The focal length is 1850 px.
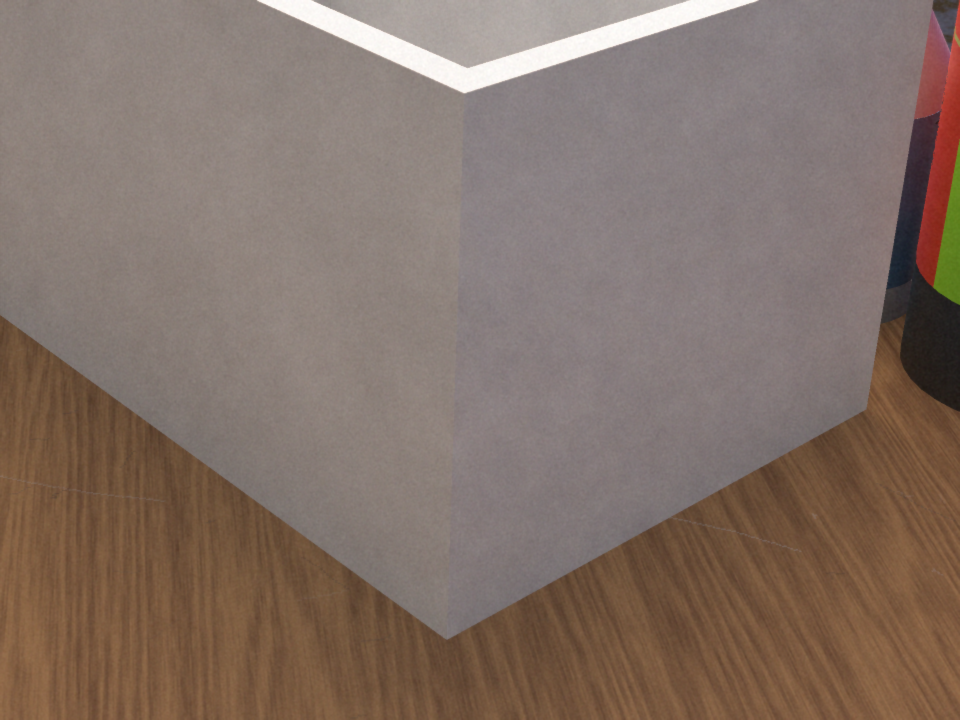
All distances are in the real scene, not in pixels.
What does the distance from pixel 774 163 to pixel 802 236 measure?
1.42 inches

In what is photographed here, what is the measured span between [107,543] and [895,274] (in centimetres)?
31.6

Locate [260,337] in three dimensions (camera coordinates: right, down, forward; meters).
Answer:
(-0.067, -0.007, 0.562)

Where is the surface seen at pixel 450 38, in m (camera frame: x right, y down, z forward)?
(-0.012, -0.129, 0.745)

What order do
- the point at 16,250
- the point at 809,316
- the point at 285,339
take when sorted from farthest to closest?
the point at 16,250
the point at 809,316
the point at 285,339

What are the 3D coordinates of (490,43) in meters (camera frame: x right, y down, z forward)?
(0.004, -0.124, 0.728)

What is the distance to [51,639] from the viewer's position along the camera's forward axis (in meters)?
0.534

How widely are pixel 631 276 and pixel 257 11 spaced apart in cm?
12.9

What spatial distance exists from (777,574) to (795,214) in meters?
0.112

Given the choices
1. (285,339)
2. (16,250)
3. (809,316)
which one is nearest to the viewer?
(285,339)

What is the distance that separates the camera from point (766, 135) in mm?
550

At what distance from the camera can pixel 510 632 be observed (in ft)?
1.783

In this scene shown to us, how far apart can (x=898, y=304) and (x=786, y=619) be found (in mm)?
202

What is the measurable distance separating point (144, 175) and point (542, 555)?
0.565ft

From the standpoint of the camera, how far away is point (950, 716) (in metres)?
0.518

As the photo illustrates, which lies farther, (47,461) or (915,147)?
(915,147)

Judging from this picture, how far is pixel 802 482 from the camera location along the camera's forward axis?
617mm

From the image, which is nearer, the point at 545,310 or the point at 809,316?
the point at 545,310

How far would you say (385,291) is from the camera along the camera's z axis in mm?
506

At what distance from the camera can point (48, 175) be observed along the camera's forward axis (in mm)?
631

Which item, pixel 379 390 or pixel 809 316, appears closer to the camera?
pixel 379 390

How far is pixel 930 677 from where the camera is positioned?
532mm

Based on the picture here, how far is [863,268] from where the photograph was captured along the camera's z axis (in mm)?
619
